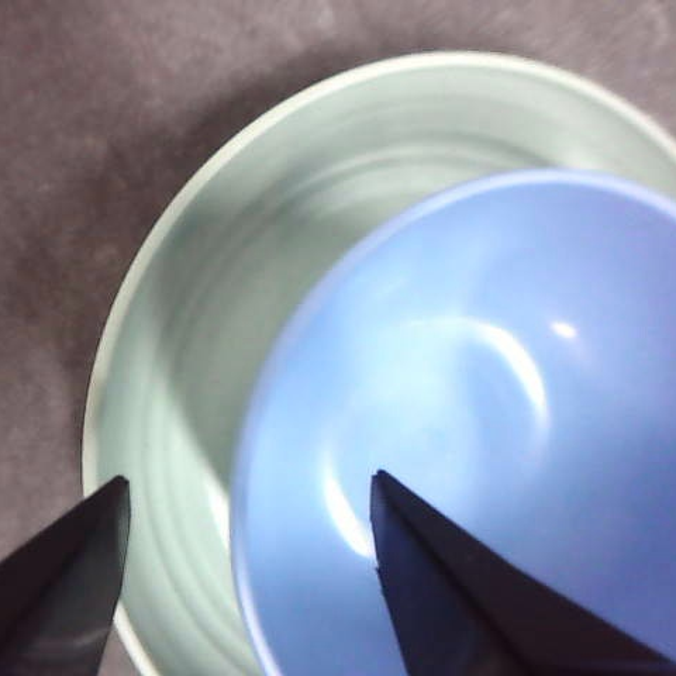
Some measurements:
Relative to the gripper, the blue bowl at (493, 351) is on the right.
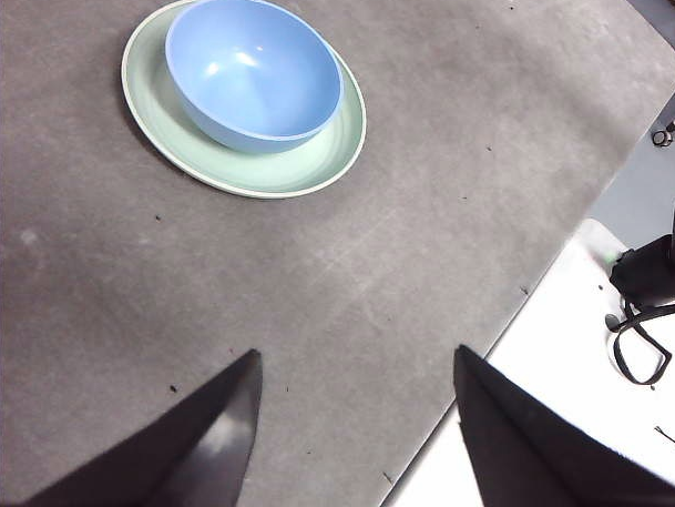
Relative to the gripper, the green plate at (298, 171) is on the left.
